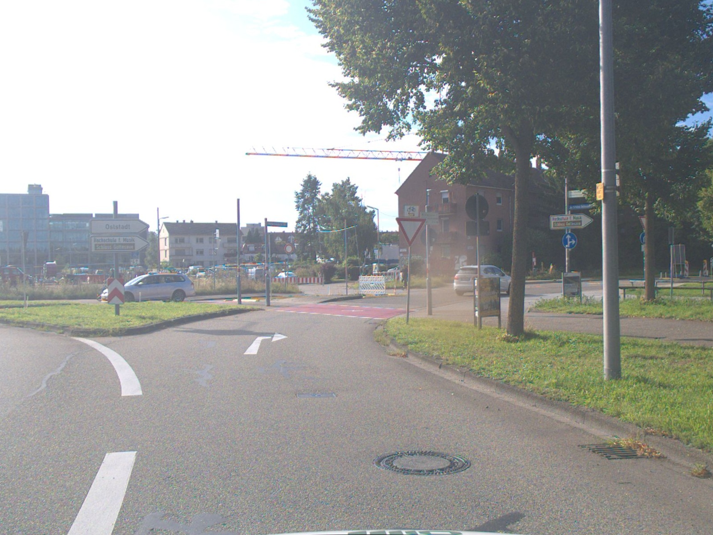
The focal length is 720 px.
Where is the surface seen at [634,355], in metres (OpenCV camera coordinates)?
(4.45, 1.34, 11.45)

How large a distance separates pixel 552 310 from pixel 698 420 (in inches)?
695

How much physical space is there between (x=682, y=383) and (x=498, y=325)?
8.94 metres

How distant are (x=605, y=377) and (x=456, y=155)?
891 cm

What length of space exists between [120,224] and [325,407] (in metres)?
15.8

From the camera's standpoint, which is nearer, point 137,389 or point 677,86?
point 137,389

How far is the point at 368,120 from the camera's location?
49.9 ft

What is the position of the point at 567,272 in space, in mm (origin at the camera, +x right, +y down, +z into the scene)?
(19902, 471, 67765)

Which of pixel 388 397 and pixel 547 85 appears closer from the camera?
pixel 388 397

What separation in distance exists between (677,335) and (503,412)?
345 inches

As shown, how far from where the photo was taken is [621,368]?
10.2 meters

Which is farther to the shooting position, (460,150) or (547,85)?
(460,150)

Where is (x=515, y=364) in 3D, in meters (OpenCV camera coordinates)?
(2.37, 1.39, 10.72)

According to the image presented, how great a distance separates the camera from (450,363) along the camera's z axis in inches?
431

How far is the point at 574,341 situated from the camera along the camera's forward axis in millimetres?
13254

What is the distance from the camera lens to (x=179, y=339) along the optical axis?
1659cm

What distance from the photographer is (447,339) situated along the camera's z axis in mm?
14531

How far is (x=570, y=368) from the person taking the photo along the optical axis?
986cm

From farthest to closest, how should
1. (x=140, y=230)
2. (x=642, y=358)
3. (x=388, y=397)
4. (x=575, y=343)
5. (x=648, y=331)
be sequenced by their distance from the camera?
(x=140, y=230), (x=648, y=331), (x=575, y=343), (x=642, y=358), (x=388, y=397)

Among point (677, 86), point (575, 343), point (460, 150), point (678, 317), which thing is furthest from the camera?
point (678, 317)

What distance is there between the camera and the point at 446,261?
76028 millimetres

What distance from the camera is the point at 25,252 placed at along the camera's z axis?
30.7 meters

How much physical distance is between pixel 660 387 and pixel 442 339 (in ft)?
21.6
